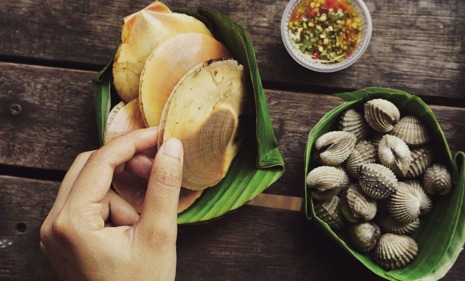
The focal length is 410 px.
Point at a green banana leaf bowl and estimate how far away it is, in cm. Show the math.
Location: (256, 148)
Endpoints: (180, 10), (245, 202)
Size in pixels = √((245 - 180)² + (202 - 10)²) = 203 px
True size ≈ 15.3 cm
Distance = focal length × true size / size in pixels = 410 × 15.3 / 203 = 30.9 cm
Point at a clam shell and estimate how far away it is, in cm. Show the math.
Location: (395, 251)
Endpoints: (372, 255), (417, 246)
Size in pixels = √((417 - 372)² + (255 - 246)²) = 46 px
True size ≈ 3.4 cm
Distance = focal length × true size / size in pixels = 410 × 3.4 / 46 = 30.3 cm
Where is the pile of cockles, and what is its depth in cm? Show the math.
Location: (377, 181)
Endpoints: (370, 100), (386, 268)
Size in pixels = √((386 - 370)² + (268 - 100)²) = 169 px
True size ≈ 12.6 cm
Distance = focal length × true size / size in pixels = 410 × 12.6 / 169 = 30.6 cm
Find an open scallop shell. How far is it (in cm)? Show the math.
Location: (208, 120)
Endpoints: (195, 188), (220, 59)
Size in pixels = √((220 - 195)² + (188 - 59)²) = 131 px
True size ≈ 9.3 cm
Distance = focal length × true size / size in pixels = 410 × 9.3 / 131 = 29.1 cm
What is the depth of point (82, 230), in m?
0.249
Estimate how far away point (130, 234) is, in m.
0.259
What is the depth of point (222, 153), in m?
0.307
